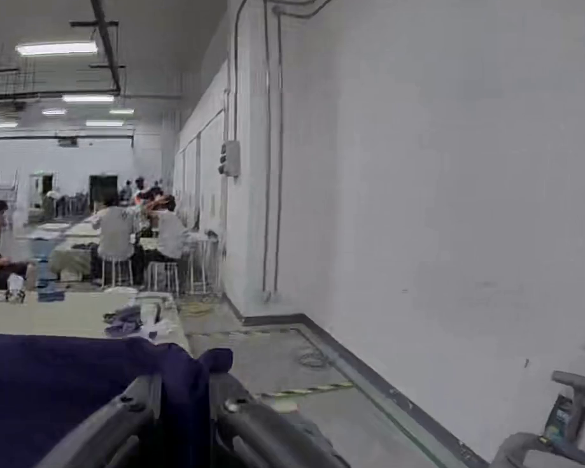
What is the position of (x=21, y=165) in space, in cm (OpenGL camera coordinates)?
(-457.1, 120.2, -490.9)

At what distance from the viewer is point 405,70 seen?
2043mm

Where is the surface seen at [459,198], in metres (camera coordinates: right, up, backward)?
(0.870, 0.167, -1.780)

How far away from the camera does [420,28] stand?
6.120 ft

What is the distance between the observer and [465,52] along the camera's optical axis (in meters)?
1.622

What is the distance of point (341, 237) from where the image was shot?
282.0cm

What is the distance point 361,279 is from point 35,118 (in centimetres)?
587.6

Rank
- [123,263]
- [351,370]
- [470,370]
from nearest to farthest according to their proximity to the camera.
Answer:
[470,370] < [351,370] < [123,263]

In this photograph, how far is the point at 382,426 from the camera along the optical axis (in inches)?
82.00

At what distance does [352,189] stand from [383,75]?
836 millimetres

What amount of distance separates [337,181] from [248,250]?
3.784 ft

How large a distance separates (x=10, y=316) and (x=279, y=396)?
6.264ft

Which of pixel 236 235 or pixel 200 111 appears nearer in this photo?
pixel 236 235

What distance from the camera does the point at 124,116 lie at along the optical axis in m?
5.655

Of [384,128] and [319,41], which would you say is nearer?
[384,128]

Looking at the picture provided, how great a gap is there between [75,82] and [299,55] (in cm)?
484.2

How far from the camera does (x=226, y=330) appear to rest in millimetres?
3400

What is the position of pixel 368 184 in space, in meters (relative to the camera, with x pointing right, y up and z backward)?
(0.533, 0.334, -2.499)

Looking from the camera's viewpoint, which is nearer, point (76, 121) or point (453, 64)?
point (453, 64)

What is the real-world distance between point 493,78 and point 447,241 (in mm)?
847

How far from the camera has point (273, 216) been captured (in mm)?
3527

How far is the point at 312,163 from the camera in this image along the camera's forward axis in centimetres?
318.1

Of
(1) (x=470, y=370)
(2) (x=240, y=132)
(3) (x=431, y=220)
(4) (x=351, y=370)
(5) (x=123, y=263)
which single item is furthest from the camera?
(5) (x=123, y=263)
